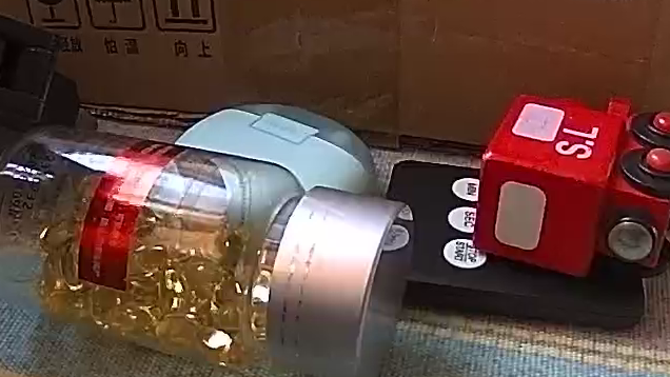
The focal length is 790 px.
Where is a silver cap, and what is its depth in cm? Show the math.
Position in the image: (335, 290)
Edges: (315, 376), (357, 196)
Span in the image = sqrt((357 - 315)**2 + (376 - 196)**2) = 185 px
Actual span ~ 3.6 cm
Depth = focal length * actual span / span in the image = 790 * 3.6 / 185 = 15.4 cm
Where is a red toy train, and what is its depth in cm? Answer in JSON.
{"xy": [575, 181], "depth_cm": 17.0}
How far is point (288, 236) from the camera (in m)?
0.15
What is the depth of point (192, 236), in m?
0.15
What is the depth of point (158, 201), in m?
0.15
